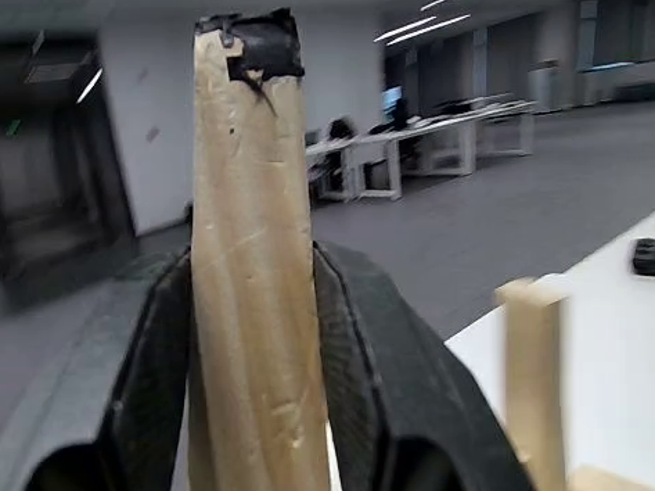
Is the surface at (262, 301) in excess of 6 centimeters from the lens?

yes

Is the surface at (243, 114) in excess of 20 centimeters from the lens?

no

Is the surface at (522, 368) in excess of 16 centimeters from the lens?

yes

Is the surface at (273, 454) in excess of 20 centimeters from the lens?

no

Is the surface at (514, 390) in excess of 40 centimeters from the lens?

no

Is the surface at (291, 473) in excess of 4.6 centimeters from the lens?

yes

